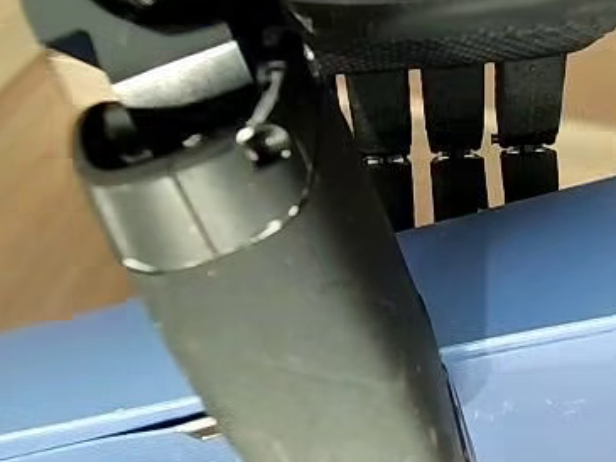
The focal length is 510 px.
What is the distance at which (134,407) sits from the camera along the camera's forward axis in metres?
0.113

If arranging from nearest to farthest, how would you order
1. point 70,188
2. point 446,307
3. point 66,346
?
point 446,307 < point 66,346 < point 70,188

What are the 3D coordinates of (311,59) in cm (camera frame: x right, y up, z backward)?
(0.1, 2.2, -6.6)

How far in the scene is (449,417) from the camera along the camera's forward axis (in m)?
0.076

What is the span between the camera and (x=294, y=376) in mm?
64

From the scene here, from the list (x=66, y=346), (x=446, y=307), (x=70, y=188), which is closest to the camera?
(x=446, y=307)

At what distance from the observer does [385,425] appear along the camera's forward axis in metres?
0.067

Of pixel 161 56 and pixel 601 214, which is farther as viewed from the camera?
pixel 601 214

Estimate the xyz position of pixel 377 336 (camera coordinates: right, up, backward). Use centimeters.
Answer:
(0.9, -1.3, -6.4)

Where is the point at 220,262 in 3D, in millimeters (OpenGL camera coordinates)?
(-9, -3, -59)

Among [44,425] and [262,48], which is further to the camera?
[44,425]

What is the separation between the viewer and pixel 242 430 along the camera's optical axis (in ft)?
0.228

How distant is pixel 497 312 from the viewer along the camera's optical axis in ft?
0.279

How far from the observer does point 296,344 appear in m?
0.062

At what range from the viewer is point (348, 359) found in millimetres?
63

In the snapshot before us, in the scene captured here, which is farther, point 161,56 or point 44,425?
point 44,425

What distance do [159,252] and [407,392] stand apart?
35 mm

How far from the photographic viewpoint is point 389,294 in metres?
0.066

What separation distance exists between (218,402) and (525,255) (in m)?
0.058

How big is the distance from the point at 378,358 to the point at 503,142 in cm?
7.1

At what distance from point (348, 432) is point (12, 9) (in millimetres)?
336

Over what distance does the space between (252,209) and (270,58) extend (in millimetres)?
19
